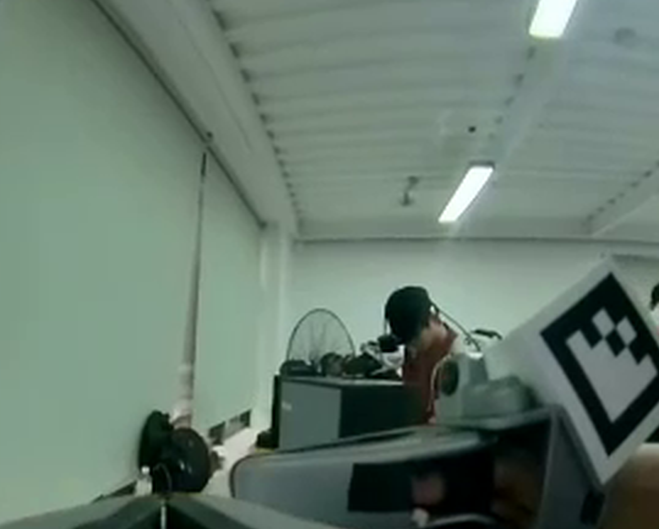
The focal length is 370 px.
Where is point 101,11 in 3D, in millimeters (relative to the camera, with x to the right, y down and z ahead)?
(-830, -1135, 1236)

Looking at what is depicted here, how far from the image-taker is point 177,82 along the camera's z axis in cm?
188.3

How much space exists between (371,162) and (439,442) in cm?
361.5

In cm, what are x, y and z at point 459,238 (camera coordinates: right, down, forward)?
(163.5, -33.1, 503.1)

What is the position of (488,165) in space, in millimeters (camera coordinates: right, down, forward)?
(1200, -726, 2932)

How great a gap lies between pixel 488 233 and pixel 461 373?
5107 mm

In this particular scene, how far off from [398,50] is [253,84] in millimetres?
935

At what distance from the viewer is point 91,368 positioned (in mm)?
1076

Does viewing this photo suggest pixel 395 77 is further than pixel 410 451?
Yes

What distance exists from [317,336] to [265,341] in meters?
1.676

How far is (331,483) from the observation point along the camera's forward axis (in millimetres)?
129

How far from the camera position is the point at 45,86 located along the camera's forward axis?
2.956 ft

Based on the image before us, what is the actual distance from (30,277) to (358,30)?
216.3 centimetres

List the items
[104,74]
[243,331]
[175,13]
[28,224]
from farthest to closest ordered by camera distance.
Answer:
[243,331] → [175,13] → [104,74] → [28,224]

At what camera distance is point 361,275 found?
4794mm

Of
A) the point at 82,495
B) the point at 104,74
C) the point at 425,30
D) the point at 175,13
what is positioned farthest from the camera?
the point at 425,30

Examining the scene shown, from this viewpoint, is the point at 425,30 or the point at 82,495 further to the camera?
the point at 425,30

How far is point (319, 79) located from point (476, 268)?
3263 mm

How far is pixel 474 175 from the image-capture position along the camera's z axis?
3045mm

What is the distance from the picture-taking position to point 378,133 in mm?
3156

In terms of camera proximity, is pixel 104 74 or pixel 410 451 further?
pixel 104 74

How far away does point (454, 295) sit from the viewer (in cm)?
475.3

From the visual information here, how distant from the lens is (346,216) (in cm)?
485.5
